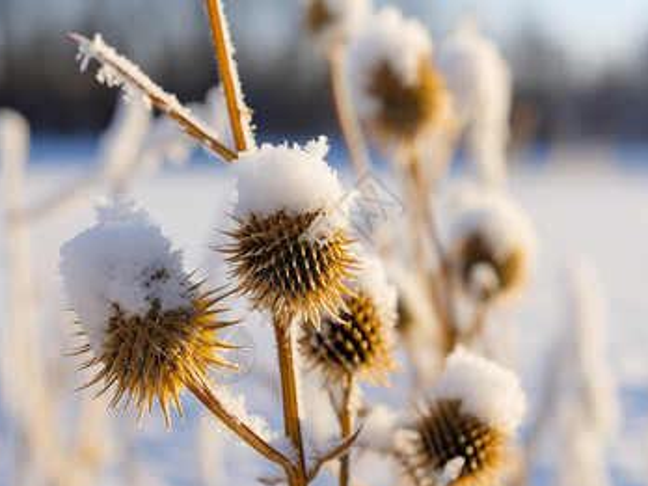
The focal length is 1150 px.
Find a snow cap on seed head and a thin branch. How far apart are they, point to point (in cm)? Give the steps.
Snow cap on seed head: at (121, 269), depth ≈ 25.9 cm
Thin branch: at (146, 88), depth ≈ 25.2 cm
Difference across the image ≈ 4.0 cm
Depth difference = 25.9 - 25.2 = 0.7 cm
Straight-line distance = √(difference across the image² + depth difference²) = √(4.0² + 0.7²) = 4.1 cm
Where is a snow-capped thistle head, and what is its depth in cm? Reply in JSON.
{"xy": [138, 310], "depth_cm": 25.7}
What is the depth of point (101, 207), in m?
0.271
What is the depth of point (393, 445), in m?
0.357
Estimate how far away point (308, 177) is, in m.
0.262
